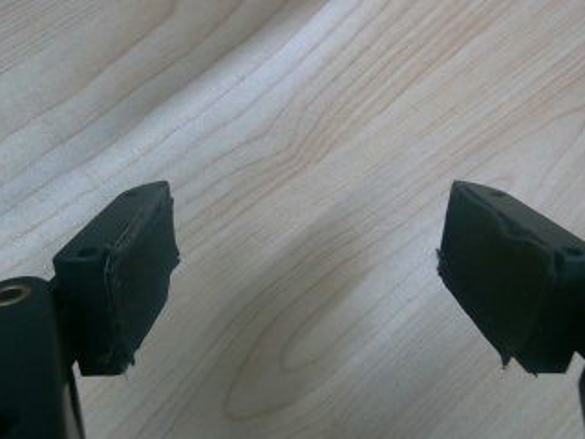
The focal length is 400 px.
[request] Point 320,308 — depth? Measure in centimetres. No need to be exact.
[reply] Point 320,308 is at a depth of 13 cm.
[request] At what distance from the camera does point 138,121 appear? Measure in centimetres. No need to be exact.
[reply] Measured from the camera, point 138,121 is 13 cm away.
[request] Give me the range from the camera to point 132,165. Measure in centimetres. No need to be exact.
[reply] Point 132,165 appears at a camera distance of 13 cm.
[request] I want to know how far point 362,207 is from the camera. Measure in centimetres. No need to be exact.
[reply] The camera sees point 362,207 at a depth of 13 cm.
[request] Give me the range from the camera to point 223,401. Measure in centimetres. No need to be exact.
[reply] The depth of point 223,401 is 12 cm.
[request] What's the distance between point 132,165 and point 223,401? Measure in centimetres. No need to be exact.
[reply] Between point 132,165 and point 223,401, the distance is 8 cm.
